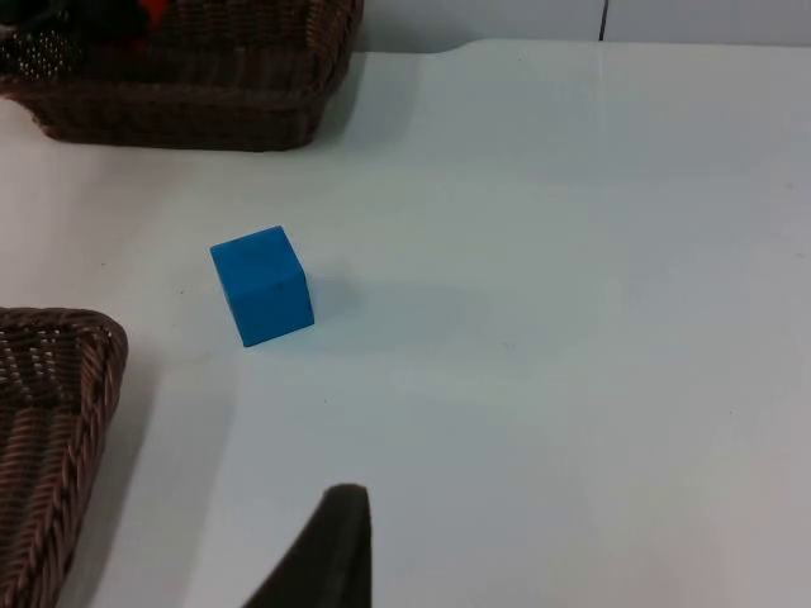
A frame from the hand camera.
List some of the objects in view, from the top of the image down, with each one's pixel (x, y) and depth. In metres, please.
- brown wicker basket: [246, 75]; 0.687 m
- blue cube: [262, 279]; 0.475 m
- brown wicker basket: [61, 371]; 0.454 m

